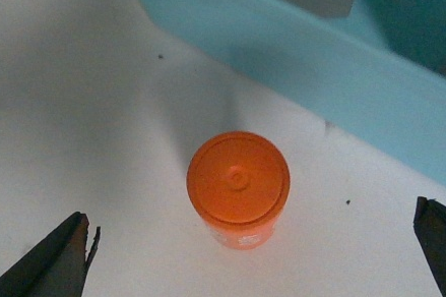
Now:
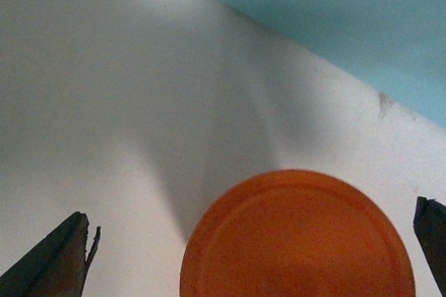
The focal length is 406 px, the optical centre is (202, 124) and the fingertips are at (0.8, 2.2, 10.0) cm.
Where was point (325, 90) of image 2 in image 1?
[290, 118]
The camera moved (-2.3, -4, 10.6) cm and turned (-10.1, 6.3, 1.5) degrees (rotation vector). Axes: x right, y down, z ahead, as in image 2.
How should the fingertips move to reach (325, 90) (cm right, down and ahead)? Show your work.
Match in image 1: (290, 118)
Lens distortion: small
Corrected for the turn = (290, 118) rotated by (10.1, -6.3, -1.5) degrees = (244, 44)
Disparity in x = 244 - 325 = -81 px
Pixels from centre = 244 - 202 = 42 px
Depth = (focal length · move right - pixels from centre · move ahead) / disparity = (406 · (-2.3) - 42 · 10.6) / (-81) = (-933.8 - 445.2) / (-81) = -1379 / (-81) = 17.0 cm
Right of the camera = (x - centre x) · depth / focal length = (325 - 202) · 17.0 / 406 = 5.2 cm
Down from the camera = (y - centre y) · depth / focal length = (90 - 124) · 17.0 / 406 = -1.4 cm
Offset = (right, down, depth) - fingertips = (5.2, -1.4, 17.0) - (0.8, 2.2, 10.0) = (4.4, -3.6, 7.0) cm
Between the fingers? no
